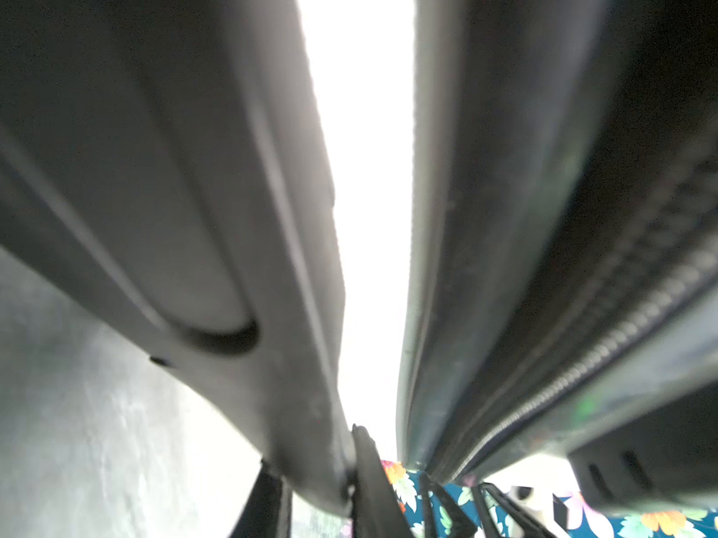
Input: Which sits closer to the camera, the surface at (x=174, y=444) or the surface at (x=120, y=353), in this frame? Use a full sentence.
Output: Of the surface at (x=120, y=353) and the surface at (x=174, y=444), the one nearer the lens is the surface at (x=120, y=353).
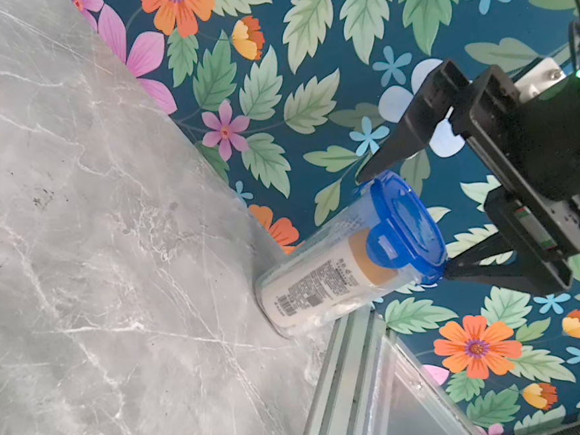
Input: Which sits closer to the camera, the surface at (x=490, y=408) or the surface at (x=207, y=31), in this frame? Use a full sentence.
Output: Of the surface at (x=207, y=31) and the surface at (x=490, y=408), the one nearer the lens is the surface at (x=207, y=31).
